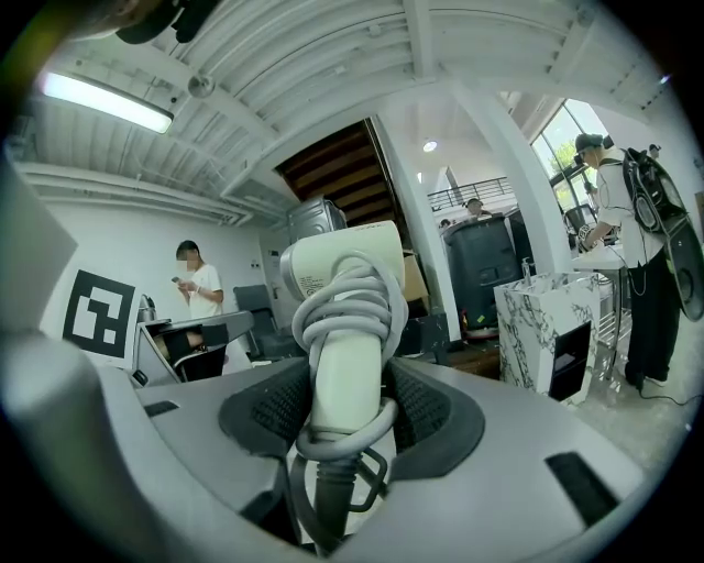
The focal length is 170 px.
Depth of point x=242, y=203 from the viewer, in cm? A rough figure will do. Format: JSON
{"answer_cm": 207}

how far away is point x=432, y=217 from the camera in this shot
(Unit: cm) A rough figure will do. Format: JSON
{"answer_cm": 120}

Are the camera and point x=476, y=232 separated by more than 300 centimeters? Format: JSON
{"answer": false}

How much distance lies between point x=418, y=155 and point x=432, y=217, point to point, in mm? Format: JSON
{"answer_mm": 5017}

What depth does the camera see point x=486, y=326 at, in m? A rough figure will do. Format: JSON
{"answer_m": 1.14}

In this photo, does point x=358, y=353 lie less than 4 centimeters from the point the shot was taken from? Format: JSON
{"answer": false}

